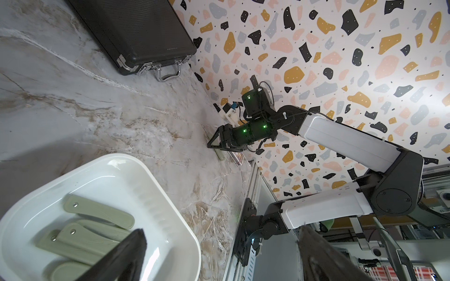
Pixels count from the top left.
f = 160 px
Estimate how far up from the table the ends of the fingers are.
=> approximately 24.7 centimeters
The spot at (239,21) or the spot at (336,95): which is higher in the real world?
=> the spot at (336,95)
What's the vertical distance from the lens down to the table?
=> approximately 31.4 centimeters
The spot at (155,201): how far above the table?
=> approximately 4.4 centimeters
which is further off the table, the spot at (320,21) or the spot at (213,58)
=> the spot at (320,21)
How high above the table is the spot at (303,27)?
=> approximately 36.6 centimeters
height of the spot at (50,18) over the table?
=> approximately 0.0 centimeters
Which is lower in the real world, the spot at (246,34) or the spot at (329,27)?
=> the spot at (246,34)
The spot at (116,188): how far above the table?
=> approximately 0.0 centimeters
